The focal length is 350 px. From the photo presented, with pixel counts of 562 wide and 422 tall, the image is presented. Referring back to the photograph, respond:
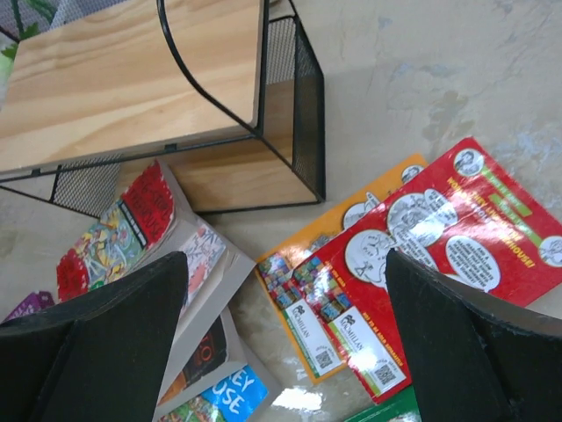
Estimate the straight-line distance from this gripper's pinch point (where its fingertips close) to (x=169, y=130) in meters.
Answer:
0.15

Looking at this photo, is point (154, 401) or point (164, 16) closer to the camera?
point (154, 401)

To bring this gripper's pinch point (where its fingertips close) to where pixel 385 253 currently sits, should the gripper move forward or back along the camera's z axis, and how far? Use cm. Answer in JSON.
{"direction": "forward", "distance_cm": 14.1}

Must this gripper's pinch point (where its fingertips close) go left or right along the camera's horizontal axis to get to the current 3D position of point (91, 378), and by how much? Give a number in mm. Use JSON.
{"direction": "left", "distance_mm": 43}

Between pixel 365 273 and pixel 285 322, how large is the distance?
3.65 inches

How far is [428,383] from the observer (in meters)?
0.10

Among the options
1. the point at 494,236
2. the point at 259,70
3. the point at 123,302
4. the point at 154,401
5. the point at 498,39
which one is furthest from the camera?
the point at 498,39

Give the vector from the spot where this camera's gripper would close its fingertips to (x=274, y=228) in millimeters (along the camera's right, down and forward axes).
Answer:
(-14, -5, 233)

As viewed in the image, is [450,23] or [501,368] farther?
[450,23]

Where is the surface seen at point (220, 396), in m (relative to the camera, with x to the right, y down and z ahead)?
(-0.065, 0.172, 0.329)

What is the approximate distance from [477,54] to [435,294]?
13.76 inches

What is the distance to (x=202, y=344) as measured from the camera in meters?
0.32

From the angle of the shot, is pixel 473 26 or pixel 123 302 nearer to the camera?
pixel 123 302

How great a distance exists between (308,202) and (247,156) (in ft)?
0.32

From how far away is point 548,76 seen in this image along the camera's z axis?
320mm

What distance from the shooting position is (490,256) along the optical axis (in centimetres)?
26.6

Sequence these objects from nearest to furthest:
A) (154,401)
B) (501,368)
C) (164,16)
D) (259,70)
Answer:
(501,368), (154,401), (164,16), (259,70)

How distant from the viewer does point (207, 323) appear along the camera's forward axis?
0.32m

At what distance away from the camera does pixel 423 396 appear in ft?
0.35

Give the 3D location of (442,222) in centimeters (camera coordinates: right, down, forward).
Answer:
(12.6, 0.5, 28.2)

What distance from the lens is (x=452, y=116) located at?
0.34 metres

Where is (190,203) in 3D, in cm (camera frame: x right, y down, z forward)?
(-11.7, -1.5, 41.6)

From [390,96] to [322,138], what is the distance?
8.5 cm

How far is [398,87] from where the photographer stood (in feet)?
1.22

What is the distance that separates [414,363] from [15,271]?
61.7 centimetres

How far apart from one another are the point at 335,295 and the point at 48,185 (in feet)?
1.66

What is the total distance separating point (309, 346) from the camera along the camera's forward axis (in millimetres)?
315
